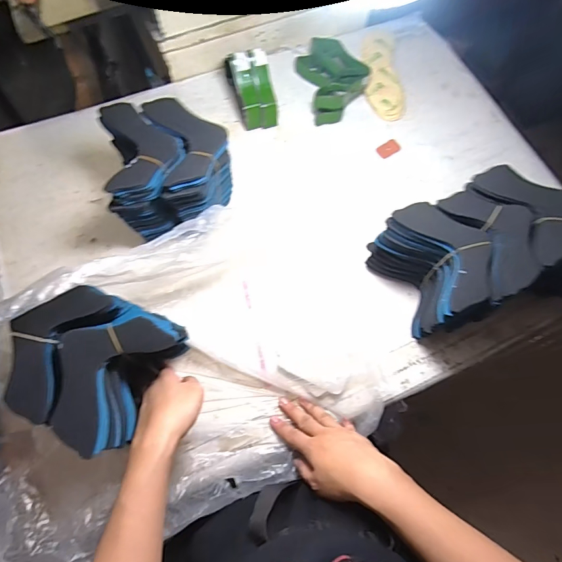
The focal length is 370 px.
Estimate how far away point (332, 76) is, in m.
0.72
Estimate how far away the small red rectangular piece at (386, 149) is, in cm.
72.2
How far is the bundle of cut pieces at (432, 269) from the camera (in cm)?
53.8
